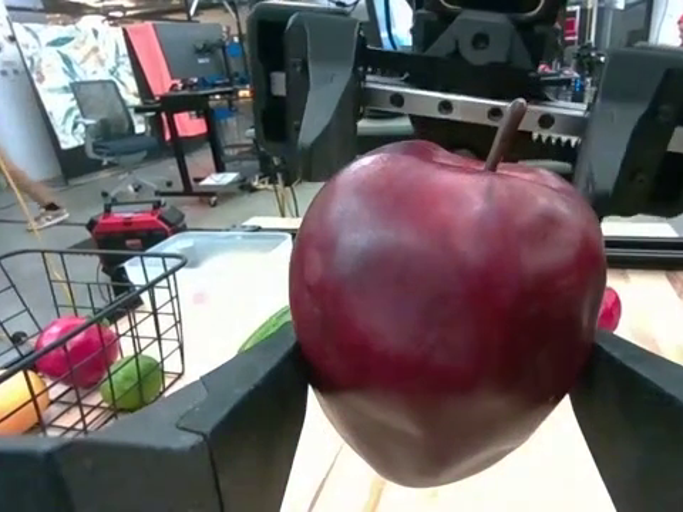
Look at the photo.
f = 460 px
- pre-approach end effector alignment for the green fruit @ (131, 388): left 0.24m and down 0.19m
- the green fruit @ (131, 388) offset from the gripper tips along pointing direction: 0.24m
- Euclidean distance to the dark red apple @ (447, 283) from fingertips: 0.04m
